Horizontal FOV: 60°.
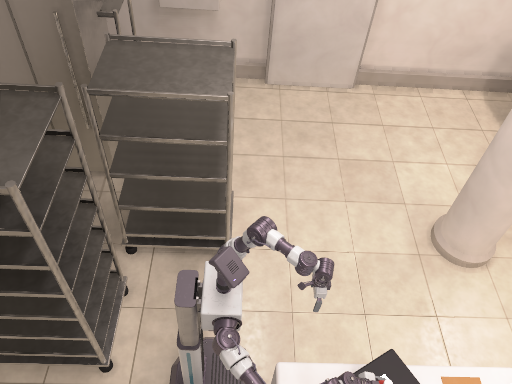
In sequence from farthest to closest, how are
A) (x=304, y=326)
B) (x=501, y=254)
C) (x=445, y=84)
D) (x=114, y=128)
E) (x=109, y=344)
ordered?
(x=445, y=84), (x=501, y=254), (x=304, y=326), (x=109, y=344), (x=114, y=128)

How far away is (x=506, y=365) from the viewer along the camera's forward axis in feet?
10.386

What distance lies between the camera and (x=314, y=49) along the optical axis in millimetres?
4828

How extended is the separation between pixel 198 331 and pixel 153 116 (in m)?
1.382

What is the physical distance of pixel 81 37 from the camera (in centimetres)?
310.9

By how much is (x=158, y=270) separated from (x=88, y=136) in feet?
4.292

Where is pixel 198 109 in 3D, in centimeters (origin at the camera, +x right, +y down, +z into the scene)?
(-37.3, -53.5, 289.5)

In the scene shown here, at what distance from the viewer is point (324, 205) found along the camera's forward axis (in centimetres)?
402.9

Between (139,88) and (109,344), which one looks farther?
(109,344)

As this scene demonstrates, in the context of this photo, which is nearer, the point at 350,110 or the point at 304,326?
the point at 304,326

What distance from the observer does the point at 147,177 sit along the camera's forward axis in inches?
114.17

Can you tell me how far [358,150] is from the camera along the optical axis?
4535 millimetres

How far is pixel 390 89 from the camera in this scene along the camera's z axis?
526.1cm

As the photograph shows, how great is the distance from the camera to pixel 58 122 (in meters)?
3.682

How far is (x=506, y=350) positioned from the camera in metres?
3.239

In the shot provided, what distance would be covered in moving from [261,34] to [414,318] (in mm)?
3280

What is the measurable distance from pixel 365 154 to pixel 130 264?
2500 mm

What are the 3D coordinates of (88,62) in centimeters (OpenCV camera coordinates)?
(-122.6, -94.8, 327.1)

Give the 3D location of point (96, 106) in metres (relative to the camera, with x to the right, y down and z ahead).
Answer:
(-1.270, -0.681, 3.557)

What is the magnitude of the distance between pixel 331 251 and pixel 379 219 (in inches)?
23.21

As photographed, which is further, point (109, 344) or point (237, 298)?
point (109, 344)

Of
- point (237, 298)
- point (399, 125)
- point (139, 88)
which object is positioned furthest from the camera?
point (399, 125)

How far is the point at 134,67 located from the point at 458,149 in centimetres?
348.7
